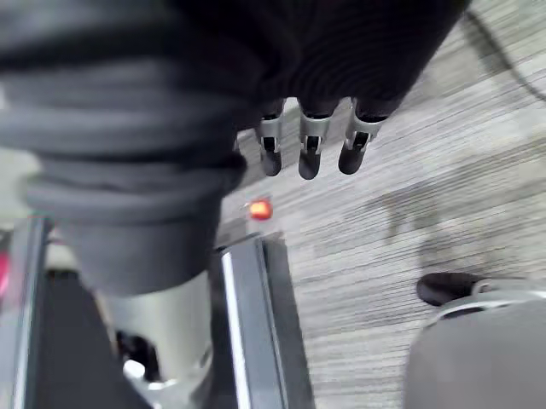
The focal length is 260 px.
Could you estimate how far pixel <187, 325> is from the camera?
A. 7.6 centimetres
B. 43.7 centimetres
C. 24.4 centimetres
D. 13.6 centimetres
A

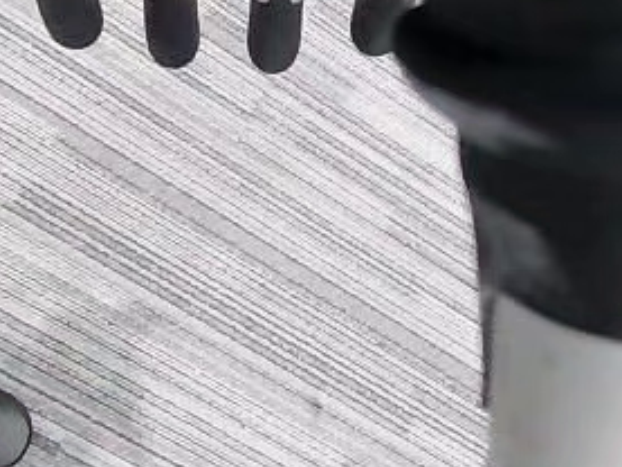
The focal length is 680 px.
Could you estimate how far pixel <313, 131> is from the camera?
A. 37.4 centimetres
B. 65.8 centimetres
B

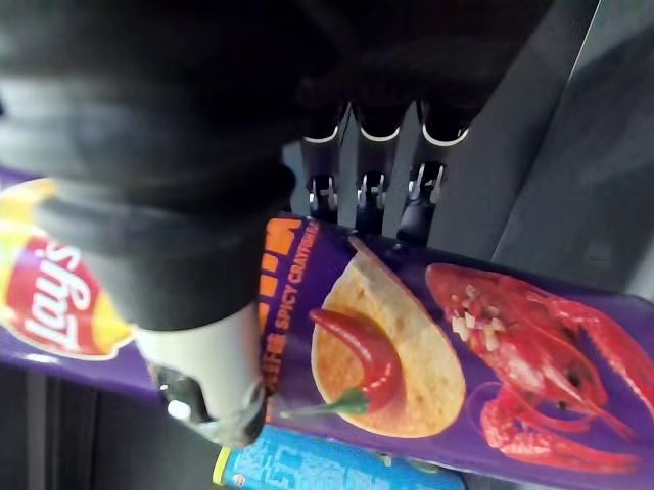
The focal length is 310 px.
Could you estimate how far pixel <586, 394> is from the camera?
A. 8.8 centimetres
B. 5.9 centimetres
A

